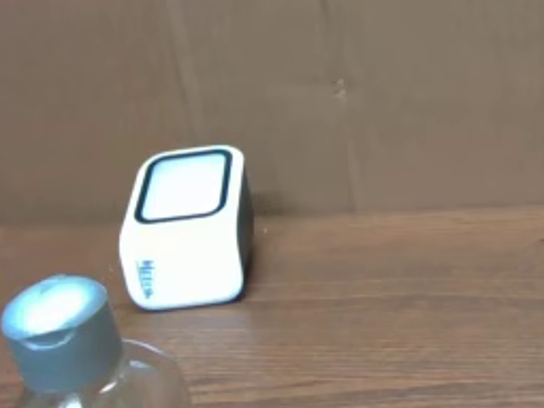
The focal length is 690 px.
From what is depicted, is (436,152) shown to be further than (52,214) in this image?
No

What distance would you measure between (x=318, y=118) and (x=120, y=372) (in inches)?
17.03

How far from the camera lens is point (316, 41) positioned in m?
0.605

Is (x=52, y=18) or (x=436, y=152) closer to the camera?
(x=436, y=152)

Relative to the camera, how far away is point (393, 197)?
2.088 ft

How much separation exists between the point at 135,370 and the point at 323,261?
34.6cm

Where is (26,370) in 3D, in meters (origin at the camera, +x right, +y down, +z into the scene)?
(-0.073, 0.051, 0.220)

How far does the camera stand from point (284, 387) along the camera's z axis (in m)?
0.422

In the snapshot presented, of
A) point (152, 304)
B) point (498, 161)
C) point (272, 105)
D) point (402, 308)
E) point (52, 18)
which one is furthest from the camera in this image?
point (52, 18)

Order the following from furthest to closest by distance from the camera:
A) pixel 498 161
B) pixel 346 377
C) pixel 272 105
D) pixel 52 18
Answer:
1. pixel 52 18
2. pixel 272 105
3. pixel 498 161
4. pixel 346 377

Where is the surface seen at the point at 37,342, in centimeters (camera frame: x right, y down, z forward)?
(-6.8, 4.1, 21.3)

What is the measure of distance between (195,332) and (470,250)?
221mm

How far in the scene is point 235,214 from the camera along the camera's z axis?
20.78 inches

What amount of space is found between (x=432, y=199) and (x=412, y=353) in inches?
8.99

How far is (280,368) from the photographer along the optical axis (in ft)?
1.450

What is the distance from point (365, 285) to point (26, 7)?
1.374ft

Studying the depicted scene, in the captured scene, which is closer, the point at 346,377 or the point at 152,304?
the point at 346,377

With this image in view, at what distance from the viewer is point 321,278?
1.779 ft

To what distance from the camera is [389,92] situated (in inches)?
23.64

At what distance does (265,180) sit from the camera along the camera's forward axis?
26.60 inches

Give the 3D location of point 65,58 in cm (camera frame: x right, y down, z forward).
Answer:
(-19.2, -13.7, 70.0)

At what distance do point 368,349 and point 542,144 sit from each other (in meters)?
0.258

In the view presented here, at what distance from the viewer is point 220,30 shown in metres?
0.632
